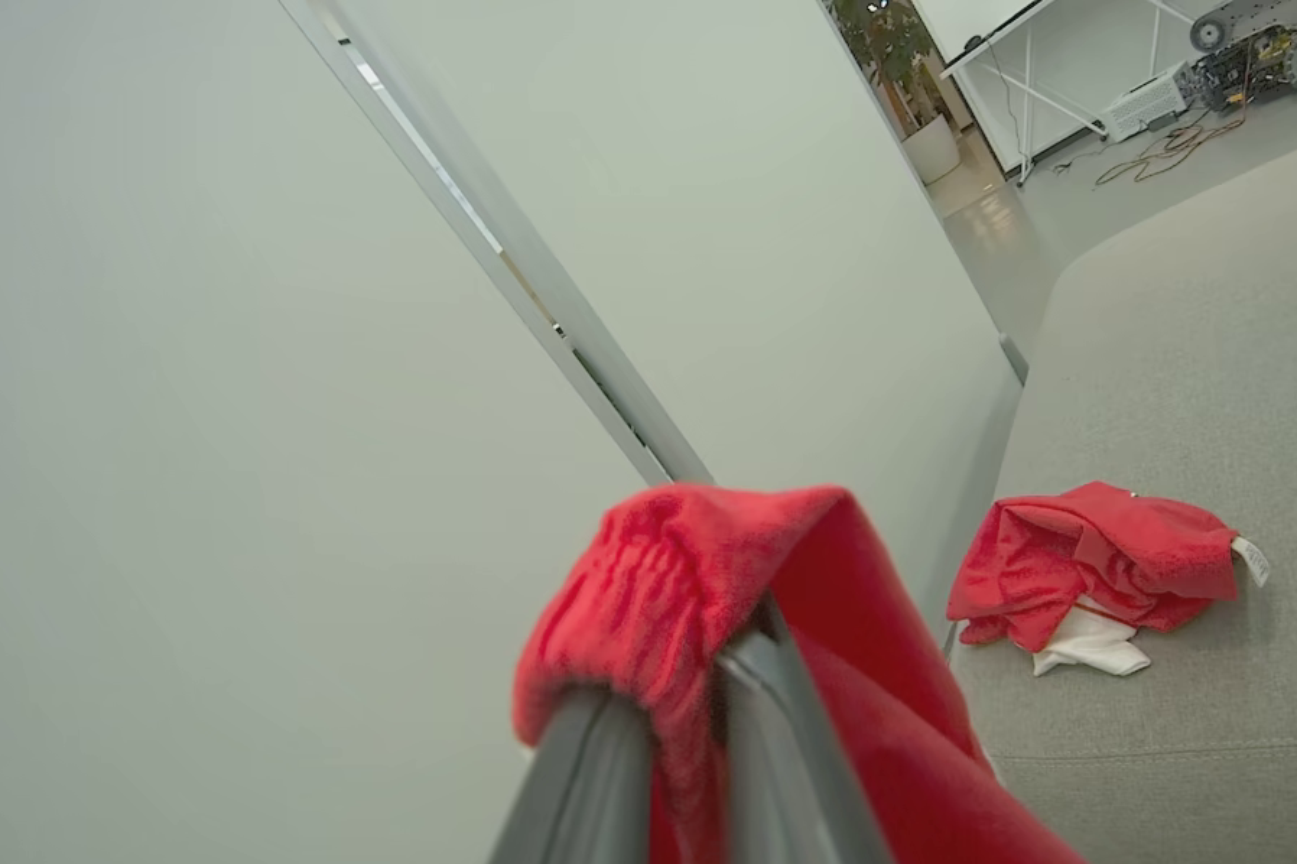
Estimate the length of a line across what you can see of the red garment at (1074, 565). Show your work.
Real size ~ 19.9 cm
Endpoints: (953, 585), (1231, 540)
Size in the image = sqrt((1231 - 953)**2 + (585 - 540)**2) = 282 px
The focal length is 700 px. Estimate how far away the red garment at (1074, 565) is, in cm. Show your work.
Depth = focal length * real size / size in the image = 700 * 19.9 / 282 = 49.4 cm
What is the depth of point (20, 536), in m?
0.388
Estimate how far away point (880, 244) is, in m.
1.235
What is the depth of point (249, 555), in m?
0.472
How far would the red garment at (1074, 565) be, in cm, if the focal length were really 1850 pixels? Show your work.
Depth = focal length * real size / size in the image = 1850 * 19.9 / 282 = 130.5 cm
